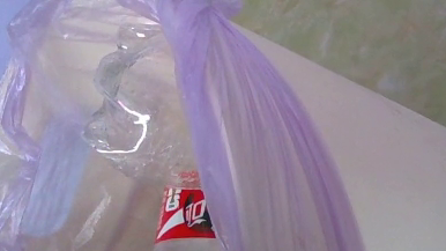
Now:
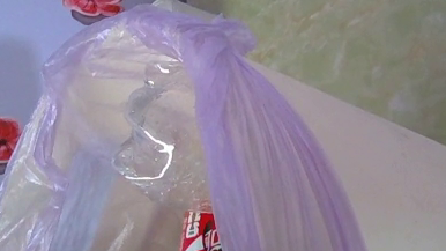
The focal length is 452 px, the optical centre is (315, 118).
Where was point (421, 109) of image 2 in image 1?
[410, 88]
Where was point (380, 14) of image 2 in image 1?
out of view
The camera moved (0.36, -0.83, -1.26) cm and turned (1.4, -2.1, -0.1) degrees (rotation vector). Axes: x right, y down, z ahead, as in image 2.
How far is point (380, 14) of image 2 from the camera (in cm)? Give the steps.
In image 1: out of view, so can't triangulate
Depth by eye ≈ 47.8 cm
